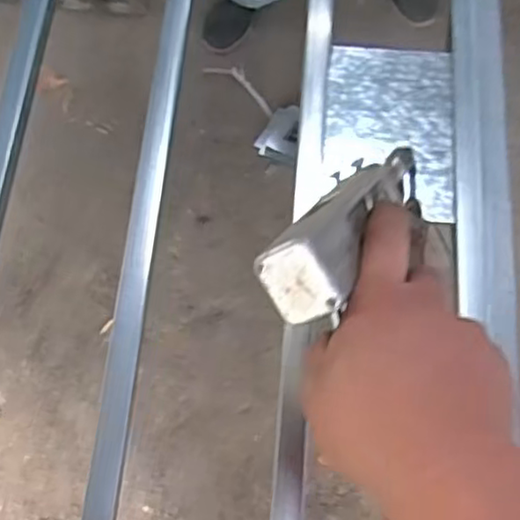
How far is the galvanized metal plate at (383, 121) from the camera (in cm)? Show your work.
Endpoints: (430, 51), (431, 222)
Physical size: about 13.7 cm
Apparent size = sqrt((431 - 430)^2 + (222 - 51)^2) = 171 px
Focal length: about 660 px
Depth = focal length * physical size / apparent size = 660 * 13.7 / 171 = 52.9 cm
